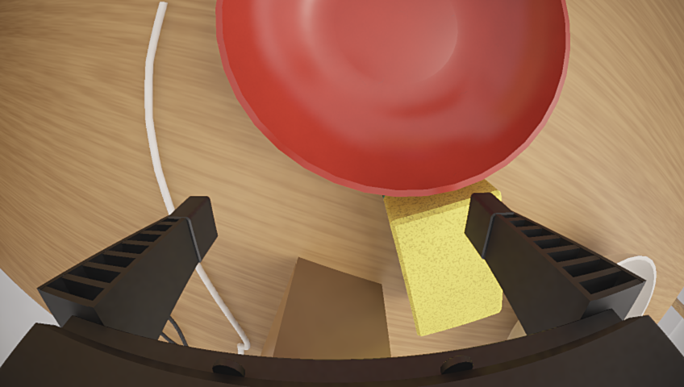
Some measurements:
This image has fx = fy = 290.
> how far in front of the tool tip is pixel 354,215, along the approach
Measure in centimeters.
About 6.1 cm along the axis.
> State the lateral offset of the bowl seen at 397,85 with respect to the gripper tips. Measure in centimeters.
My estimate is 2.9 cm right.
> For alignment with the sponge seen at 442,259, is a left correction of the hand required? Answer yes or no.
no
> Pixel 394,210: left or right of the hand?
For pixel 394,210, it's right.
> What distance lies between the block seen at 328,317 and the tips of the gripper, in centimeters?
7.1 cm in a straight line.
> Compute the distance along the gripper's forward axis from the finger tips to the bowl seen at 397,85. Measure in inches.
2.2 in forward.
